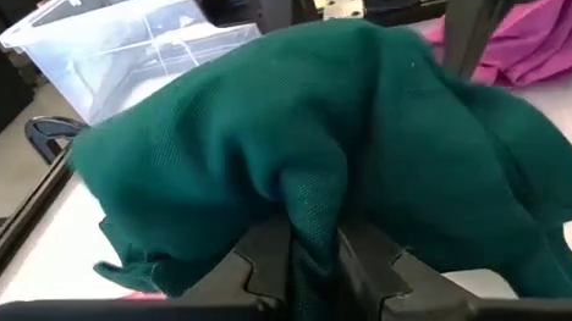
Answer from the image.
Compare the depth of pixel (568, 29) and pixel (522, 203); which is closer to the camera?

pixel (522, 203)

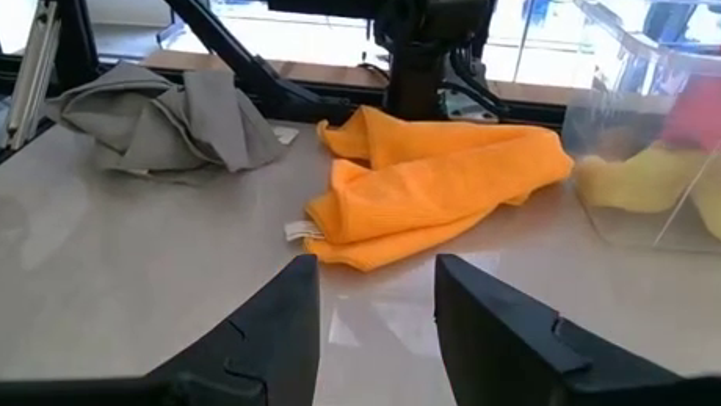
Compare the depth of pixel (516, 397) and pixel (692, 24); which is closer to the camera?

pixel (516, 397)

